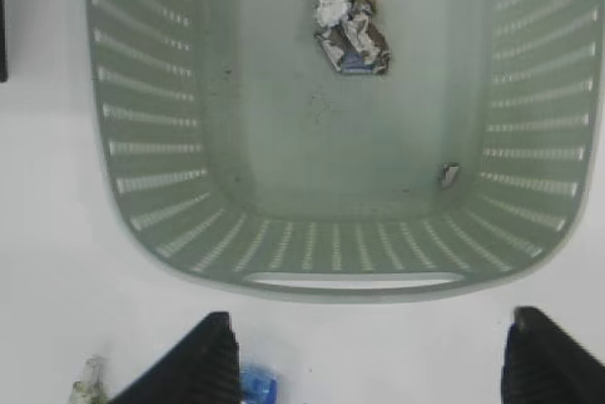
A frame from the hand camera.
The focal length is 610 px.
The arm's lateral step to align the jaws with the tiny scrap at pixel <450, 176> is 4.0 centimeters to the right.
The TCP must translate sideways to align with the crumpled paper wad at pixel <350, 26>, by 0.4 centimeters to the left.
Ignoring sideways offset, the crumpled paper wad at pixel <350, 26> is ahead of the fingertips along the gripper's pointing direction by 16.3 centimeters.
In the gripper's forward direction, the gap from the tips to the tiny scrap at pixel <450, 176> measures 15.6 centimeters.
